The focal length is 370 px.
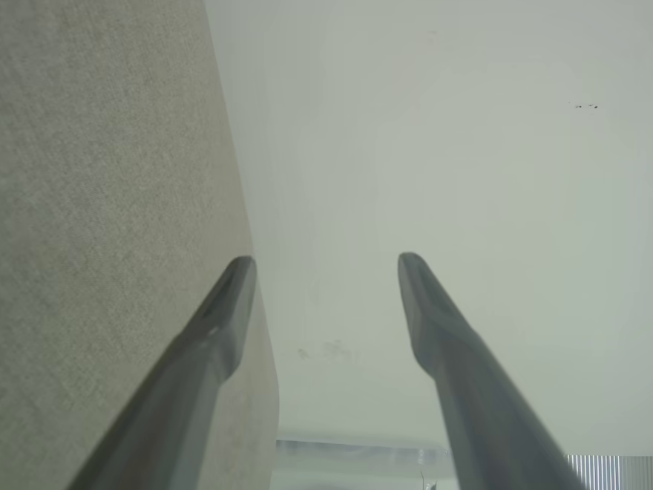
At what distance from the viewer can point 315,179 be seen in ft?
2.137

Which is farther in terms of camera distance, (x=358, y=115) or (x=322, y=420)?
(x=322, y=420)

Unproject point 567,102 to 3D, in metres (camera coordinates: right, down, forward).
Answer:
(0.379, -0.225, 0.543)

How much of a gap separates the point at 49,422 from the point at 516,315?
87.2cm

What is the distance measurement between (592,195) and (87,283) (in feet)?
2.503

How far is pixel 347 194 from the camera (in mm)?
665

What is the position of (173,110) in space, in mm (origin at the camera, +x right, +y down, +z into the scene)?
(-104, -91, 246)

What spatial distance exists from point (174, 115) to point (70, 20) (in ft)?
0.305

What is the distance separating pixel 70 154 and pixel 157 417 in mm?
146

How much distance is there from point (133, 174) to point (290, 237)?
53.1cm

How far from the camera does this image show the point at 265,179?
25.94 inches

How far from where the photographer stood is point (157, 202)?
8.98 inches

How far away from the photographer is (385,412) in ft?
3.499

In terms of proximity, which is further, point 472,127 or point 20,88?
point 472,127

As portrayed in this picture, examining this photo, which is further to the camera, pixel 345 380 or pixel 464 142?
pixel 345 380

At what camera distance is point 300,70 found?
0.545 meters

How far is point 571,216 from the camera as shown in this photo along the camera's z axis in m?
0.662

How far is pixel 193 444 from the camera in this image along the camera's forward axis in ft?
0.218

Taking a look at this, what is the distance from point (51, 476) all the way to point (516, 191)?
0.698 meters

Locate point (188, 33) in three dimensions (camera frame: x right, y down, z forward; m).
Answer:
(-0.102, -0.158, 0.267)

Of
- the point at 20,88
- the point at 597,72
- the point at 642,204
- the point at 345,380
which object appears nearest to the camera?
the point at 20,88

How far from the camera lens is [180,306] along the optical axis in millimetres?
260

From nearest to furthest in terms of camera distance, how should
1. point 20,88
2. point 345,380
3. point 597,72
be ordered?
point 20,88 < point 597,72 < point 345,380
